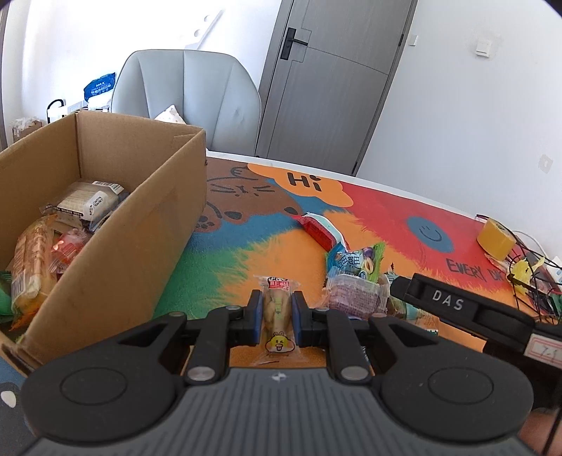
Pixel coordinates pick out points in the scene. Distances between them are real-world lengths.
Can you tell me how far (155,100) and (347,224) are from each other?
2.083 ft

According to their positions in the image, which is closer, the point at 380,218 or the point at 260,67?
the point at 380,218

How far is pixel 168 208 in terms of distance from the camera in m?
0.146

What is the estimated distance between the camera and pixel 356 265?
223 mm

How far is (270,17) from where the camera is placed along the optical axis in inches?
47.35

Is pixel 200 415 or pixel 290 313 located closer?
pixel 200 415

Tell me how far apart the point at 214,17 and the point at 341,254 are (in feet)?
5.504

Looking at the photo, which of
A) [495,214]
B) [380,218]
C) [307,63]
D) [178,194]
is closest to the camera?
[178,194]

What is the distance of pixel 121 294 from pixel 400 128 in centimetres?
165.3

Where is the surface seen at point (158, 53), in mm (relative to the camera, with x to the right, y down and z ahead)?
(-349, -531, 568)

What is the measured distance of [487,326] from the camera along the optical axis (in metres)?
0.093

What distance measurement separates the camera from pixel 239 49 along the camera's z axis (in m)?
1.335

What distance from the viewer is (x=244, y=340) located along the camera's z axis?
0.312 ft

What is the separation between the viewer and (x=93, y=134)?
0.632 feet

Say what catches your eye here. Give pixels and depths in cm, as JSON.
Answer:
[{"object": "counter", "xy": [246, 259], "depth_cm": 23.3}, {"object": "cardboard box", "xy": [116, 241], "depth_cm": 9.5}, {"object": "biscuit packet", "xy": [276, 308], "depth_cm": 13.7}]

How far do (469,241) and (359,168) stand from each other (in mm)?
1633

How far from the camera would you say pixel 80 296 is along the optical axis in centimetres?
7.2

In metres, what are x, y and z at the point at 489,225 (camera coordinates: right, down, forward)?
(0.401, -0.019, 0.375)
